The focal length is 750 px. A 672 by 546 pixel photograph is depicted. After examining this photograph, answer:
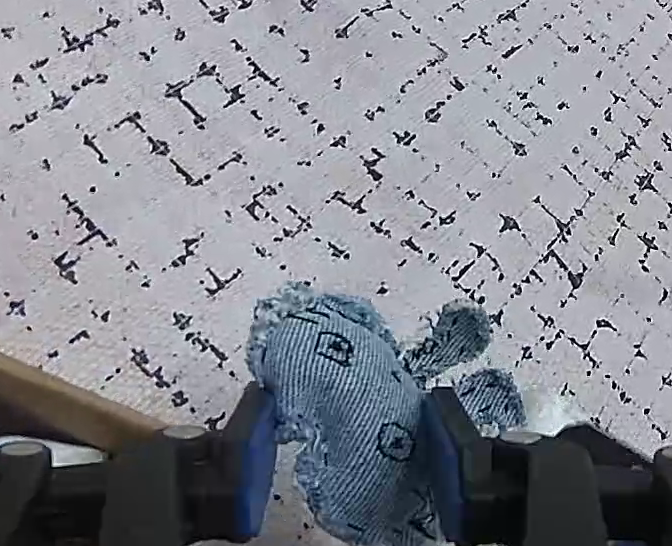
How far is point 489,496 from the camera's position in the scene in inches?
3.94

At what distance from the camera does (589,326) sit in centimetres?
29.7

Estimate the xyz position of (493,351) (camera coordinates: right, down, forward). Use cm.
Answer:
(5.9, 3.0, 27.5)

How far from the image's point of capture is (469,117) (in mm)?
329

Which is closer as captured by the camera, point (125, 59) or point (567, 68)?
point (125, 59)

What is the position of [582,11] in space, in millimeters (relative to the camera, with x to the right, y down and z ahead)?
(150, -158, 416)

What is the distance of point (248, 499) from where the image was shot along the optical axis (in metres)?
0.103

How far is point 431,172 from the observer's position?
1.015ft

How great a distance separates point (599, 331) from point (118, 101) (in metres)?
0.216

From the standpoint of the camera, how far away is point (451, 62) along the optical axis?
1.150 feet

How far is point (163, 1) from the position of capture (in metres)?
0.305

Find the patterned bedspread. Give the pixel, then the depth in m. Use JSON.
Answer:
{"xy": [312, 39], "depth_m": 0.324}

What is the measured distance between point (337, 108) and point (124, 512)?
0.831ft

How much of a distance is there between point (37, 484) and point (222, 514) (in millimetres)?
27

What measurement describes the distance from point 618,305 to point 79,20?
0.260m

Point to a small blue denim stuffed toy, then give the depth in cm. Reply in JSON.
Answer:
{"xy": [358, 419], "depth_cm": 13.9}

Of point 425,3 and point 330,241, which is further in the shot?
point 425,3

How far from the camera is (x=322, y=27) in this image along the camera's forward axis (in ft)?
1.079

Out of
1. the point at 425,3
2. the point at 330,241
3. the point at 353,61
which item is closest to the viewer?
the point at 330,241
